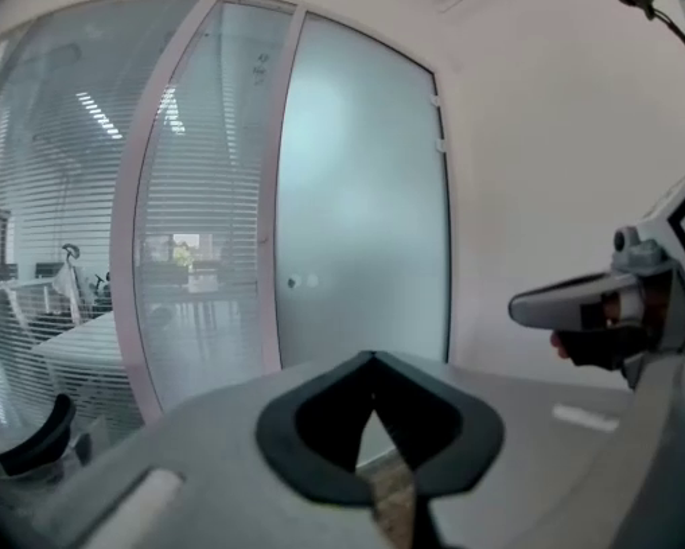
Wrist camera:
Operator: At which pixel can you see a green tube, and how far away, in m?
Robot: This photo doesn't show any green tube.
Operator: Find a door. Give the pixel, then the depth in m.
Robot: <369, 222>, 0.741 metres
